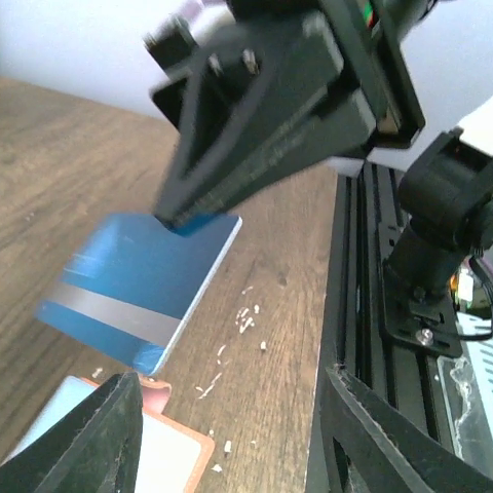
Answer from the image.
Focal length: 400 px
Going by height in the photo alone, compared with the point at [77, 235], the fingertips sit lower.
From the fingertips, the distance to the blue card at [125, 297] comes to 0.05 metres.
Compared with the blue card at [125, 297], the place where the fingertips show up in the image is lower.
